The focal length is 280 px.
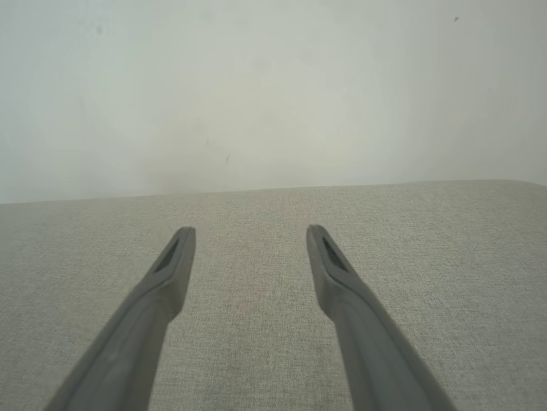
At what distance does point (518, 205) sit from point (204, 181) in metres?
0.49

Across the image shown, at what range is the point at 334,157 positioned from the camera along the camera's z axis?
0.53 metres

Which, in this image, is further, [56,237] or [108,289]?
[56,237]

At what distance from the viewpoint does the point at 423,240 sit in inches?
10.28

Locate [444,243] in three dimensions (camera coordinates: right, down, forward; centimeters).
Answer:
(15.6, 3.5, 25.6)

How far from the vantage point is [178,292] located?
8.4cm

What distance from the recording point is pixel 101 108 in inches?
20.63

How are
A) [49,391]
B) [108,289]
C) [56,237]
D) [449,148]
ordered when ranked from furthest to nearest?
[449,148] → [56,237] → [108,289] → [49,391]

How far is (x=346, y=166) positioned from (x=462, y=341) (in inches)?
15.78

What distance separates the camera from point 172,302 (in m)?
0.08

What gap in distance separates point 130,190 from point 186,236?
22.19 inches

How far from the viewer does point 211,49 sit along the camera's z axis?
473 mm

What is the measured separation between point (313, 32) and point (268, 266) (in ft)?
1.29

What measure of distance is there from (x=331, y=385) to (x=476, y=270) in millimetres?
155

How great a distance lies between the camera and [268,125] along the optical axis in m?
0.52

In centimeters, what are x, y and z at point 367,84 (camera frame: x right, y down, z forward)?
(15.4, -19.8, 47.9)

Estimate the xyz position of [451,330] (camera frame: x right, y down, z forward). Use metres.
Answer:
(0.116, 0.081, 0.177)

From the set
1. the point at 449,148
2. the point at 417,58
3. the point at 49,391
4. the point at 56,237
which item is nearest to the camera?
the point at 49,391

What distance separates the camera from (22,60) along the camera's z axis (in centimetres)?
49.7

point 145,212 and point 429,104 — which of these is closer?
point 145,212

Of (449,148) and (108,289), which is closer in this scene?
(108,289)

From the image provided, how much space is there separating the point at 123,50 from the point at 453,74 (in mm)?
548

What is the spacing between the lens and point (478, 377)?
151mm
